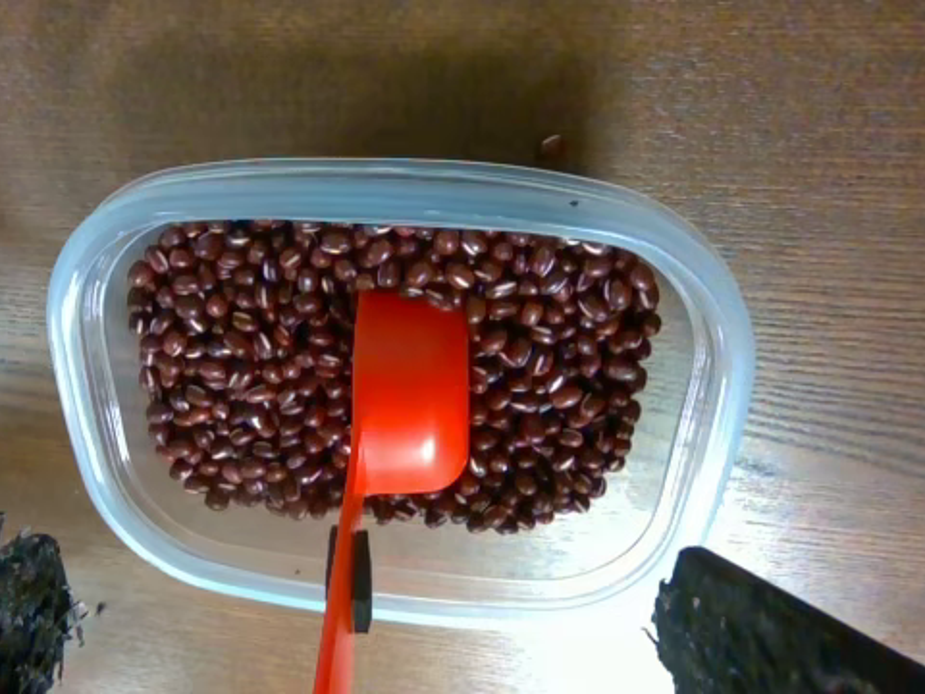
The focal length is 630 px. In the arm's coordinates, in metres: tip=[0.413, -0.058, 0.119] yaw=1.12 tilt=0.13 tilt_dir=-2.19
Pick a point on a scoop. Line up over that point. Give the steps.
Scoop: at (409, 349)
Spot straight below the gripper: (407, 389)
Gap right in the picture ≈ 0.000 m
Gap up in the picture ≈ 0.008 m
Picture right, in the arm's axes = (cos(yaw), sin(yaw)) = (cos(1.12), sin(1.12)) = (0.436, 0.900)
Picture up, in the arm's axes = (-sin(yaw), cos(yaw)) = (-0.900, 0.436)
Move = gap right × picture right + gap up × picture up = 0.000 × (0.436, 0.900) + 0.008 × (-0.900, 0.436) = (-0.007, 0.003) m
Goal = tip + move = (0.413, -0.058) + (-0.007, 0.003) = (0.406, -0.055) m
Distance to move = √((-0.007)² + 0.003²) = 0.008 m
Lined up to begin with (within 0.02 m)? 0.008 < 0.02, so yes
